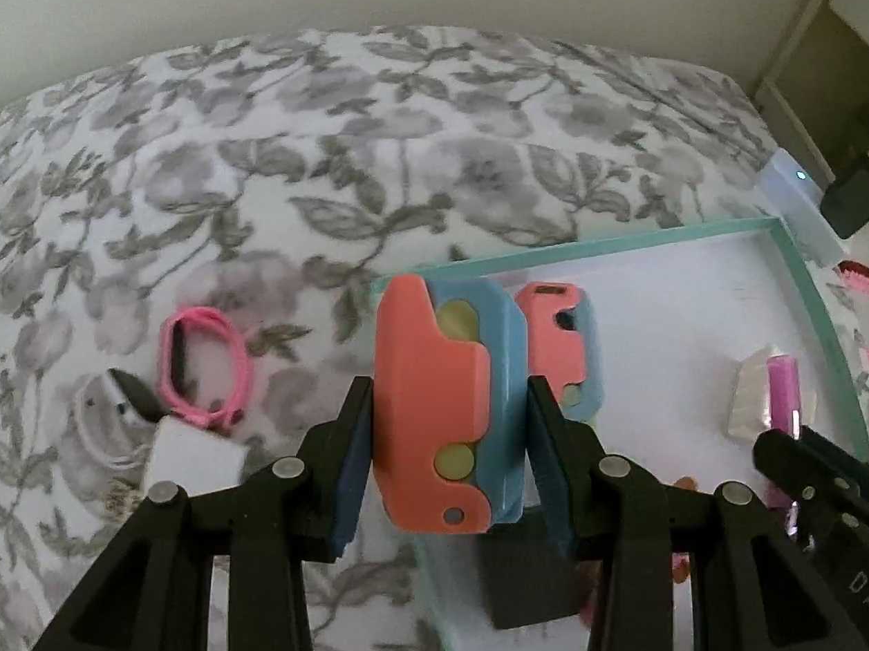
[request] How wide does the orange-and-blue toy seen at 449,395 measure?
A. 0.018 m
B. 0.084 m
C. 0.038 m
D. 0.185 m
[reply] C
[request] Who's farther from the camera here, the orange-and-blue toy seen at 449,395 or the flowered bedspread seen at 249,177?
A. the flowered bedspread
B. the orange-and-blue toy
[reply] A
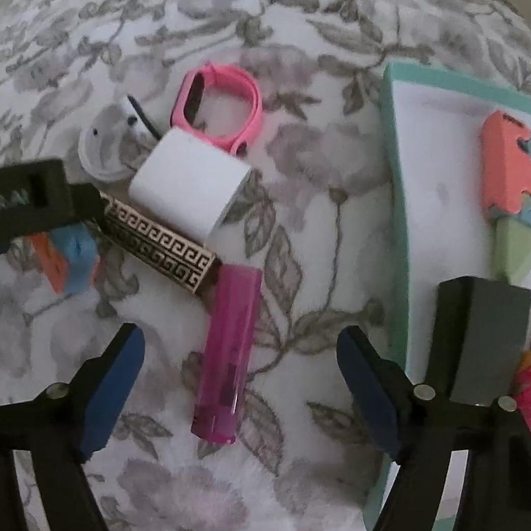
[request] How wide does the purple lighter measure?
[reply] 0.019 m
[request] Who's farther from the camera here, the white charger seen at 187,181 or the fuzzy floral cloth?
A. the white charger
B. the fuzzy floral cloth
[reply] B
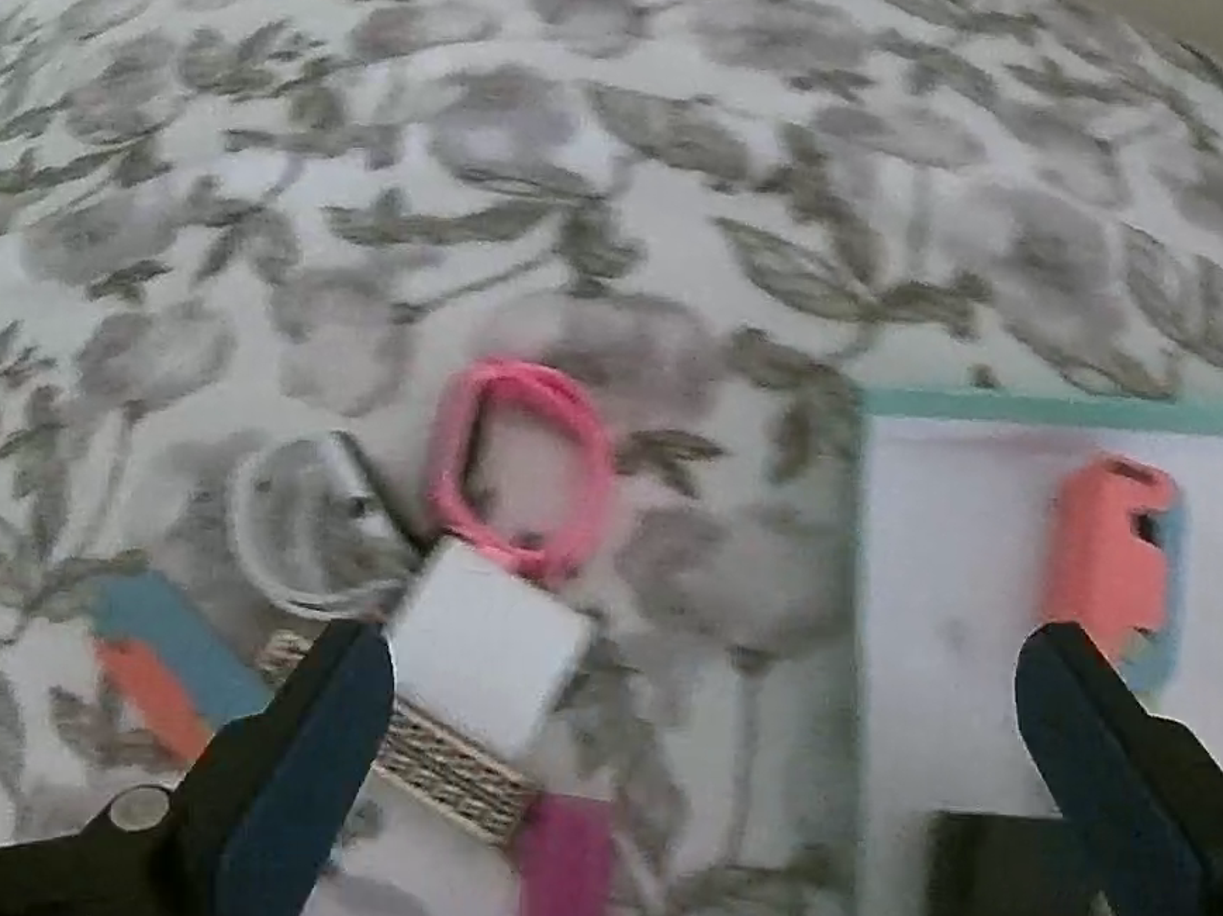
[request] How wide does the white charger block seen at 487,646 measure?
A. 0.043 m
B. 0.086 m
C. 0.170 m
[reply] A
